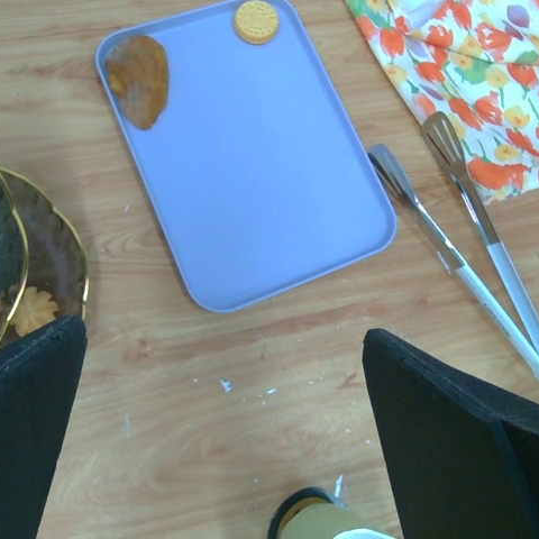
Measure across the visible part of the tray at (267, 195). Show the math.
Physical size ~ 22.2 cm
Edge pixels: (144, 184), (341, 103)
Size in pixels = sqrt((341 - 144)**2 + (184 - 103)**2) = 213 px
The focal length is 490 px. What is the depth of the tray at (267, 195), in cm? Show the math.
Depth = focal length * physical size / size in pixels = 490 * 22.2 / 213 = 51.1 cm
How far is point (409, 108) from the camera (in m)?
0.522
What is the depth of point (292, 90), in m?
0.507
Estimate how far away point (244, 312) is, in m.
0.457
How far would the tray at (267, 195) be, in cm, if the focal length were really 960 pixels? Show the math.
Depth = focal length * physical size / size in pixels = 960 * 22.2 / 213 = 100.1 cm
